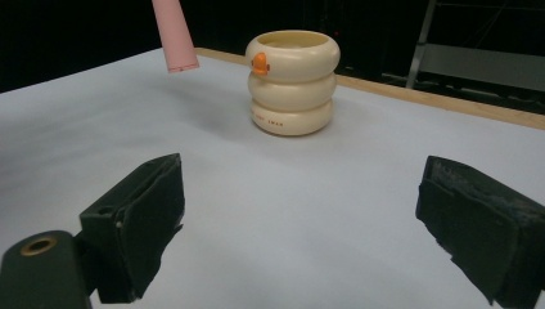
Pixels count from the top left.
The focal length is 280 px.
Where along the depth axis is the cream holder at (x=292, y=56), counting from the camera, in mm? Somewhere near 272 mm.
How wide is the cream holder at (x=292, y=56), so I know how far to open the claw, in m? About 0.10 m across.
